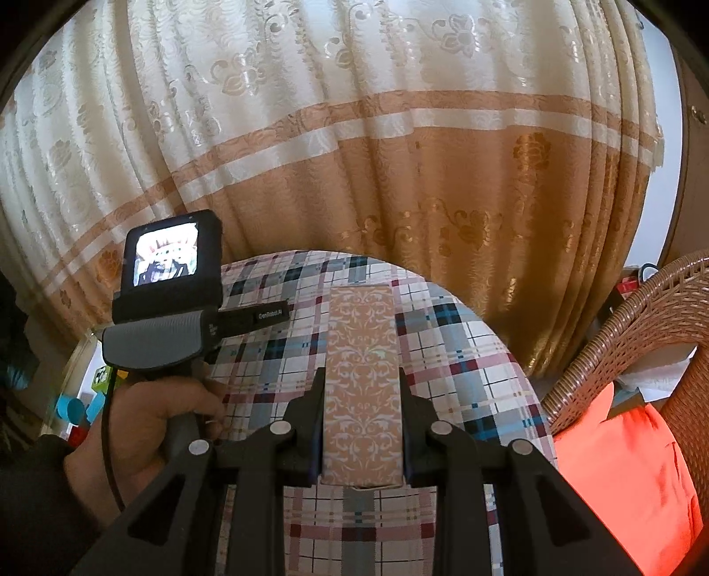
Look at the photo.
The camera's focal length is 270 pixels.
Need the farther of the table seen at 465,355 and point 253,229 from the camera.

Point 253,229.

How far into the scene is the patterned curtain seen at 399,177, counting from the camera? Roughly is fine.

Roughly 35cm.

Is it point 405,162 or point 193,232 that's closer to the camera?

Point 193,232.

I want to know how far the table seen at 465,355 is from point 253,229. Roughly is fine.

Roughly 35cm.

Range to point 282,199? Roughly is fine.

Roughly 37cm.

Let me know the depth of point 364,393. Roughly is fine.

Roughly 9cm.

Is point 315,264 or point 350,497 the nearer one?

Point 350,497.

Compute the norm of the vector from point 282,199 to point 405,162. Roughly is fine.

Roughly 18cm.

